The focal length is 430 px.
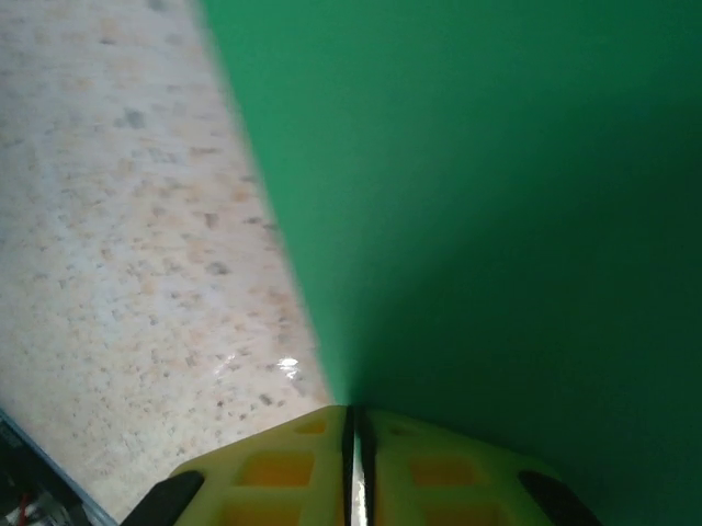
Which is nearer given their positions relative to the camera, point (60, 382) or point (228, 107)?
point (228, 107)

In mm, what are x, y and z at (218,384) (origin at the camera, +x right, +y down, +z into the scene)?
(-38, 33, 122)

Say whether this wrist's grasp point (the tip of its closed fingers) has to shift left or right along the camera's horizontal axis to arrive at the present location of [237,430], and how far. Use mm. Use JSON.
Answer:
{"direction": "left", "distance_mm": 35}

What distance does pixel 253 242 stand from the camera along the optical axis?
8.9 centimetres

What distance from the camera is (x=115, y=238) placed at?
0.122m

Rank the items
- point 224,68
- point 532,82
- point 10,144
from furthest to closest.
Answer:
point 10,144 → point 224,68 → point 532,82

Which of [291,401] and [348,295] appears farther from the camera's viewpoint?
[291,401]

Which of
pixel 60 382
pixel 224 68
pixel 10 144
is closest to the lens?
pixel 224 68

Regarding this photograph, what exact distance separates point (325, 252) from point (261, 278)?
0.020m

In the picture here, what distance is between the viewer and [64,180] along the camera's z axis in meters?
0.127

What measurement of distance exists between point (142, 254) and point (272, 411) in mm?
56

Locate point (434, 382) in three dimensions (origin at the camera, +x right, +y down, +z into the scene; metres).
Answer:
(0.015, 0.021, 0.077)

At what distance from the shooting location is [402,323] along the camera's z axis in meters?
0.076

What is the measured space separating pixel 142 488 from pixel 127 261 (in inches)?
5.67

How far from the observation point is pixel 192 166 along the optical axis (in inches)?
3.56

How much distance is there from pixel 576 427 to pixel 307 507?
4.2cm

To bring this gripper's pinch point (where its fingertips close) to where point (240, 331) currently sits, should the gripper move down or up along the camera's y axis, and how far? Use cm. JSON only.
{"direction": "up", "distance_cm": 1.9}

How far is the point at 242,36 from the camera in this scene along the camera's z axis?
0.230 feet

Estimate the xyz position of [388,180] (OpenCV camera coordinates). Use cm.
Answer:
(0.6, -1.3, 6.6)

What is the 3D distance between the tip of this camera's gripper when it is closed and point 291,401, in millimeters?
20

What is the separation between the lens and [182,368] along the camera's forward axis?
13.1 centimetres

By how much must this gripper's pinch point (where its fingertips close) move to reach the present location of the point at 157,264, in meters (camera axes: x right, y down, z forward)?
(-0.054, -0.035, 0.022)

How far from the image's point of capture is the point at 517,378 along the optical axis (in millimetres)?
67

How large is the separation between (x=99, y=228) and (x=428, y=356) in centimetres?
10.5

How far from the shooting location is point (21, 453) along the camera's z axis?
34.1 centimetres

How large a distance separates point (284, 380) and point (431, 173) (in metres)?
0.064

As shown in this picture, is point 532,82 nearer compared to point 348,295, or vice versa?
point 532,82
